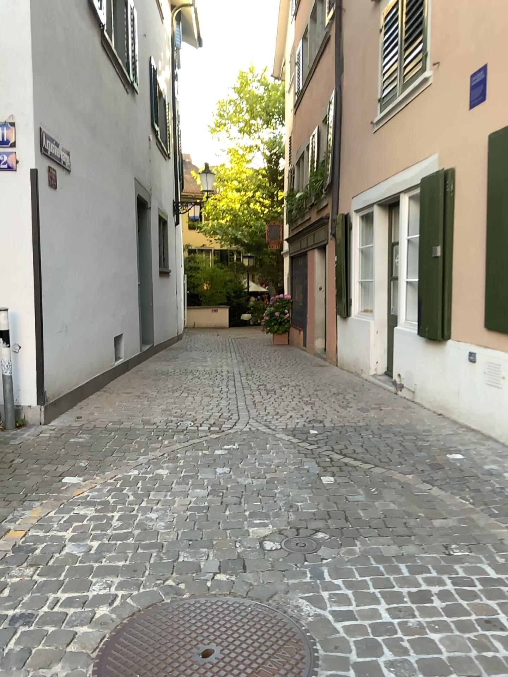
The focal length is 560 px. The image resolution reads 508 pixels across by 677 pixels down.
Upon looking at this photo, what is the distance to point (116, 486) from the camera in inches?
133

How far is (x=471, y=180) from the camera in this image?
4.65 meters

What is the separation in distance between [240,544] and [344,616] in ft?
2.30

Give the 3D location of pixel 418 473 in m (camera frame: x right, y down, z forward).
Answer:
(1.06, 0.91, 3.60)

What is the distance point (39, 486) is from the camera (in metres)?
3.39

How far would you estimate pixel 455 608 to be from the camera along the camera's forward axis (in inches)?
82.1

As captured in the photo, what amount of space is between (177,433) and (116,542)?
2007 millimetres

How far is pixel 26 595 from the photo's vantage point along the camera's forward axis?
7.19 ft

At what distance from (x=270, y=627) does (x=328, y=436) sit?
2606mm

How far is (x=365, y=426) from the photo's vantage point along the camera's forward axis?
15.9 ft

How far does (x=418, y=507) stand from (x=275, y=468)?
40.7 inches

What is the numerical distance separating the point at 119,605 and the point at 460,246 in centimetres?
397

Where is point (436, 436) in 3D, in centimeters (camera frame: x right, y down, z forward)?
(145, 83, 445)

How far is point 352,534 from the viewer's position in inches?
108

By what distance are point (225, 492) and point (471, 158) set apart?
3369mm

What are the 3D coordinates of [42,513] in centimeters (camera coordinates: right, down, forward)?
(-112, 97, 300)

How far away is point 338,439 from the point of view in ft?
14.6

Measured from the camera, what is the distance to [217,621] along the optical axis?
2029 mm
